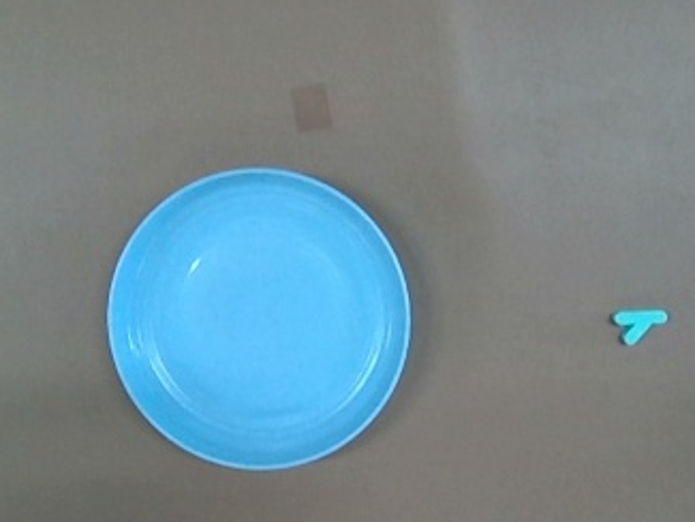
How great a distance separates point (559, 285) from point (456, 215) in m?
0.084

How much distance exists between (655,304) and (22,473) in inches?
17.83

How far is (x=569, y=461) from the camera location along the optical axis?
0.562 meters

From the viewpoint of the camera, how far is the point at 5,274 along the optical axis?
0.573 metres

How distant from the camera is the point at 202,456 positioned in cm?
56.3

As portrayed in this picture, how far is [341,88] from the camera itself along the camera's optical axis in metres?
0.560

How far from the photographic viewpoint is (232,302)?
56.3 cm

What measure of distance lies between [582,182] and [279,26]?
0.750 ft

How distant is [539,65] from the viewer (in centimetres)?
55.4

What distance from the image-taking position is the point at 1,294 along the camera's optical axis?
1.882 ft

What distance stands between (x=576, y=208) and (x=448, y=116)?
0.348 ft

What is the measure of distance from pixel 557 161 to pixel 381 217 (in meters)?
0.123

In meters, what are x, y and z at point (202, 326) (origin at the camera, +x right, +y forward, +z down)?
(-0.098, 0.563, 0.045)

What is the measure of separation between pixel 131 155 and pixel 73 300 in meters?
0.108

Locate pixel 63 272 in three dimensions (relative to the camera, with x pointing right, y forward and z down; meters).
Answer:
(-0.195, 0.572, 0.008)

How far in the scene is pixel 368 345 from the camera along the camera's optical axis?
0.557m

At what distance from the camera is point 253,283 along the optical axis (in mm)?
562

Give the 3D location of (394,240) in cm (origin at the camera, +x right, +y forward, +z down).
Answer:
(3.2, 56.2, -1.3)
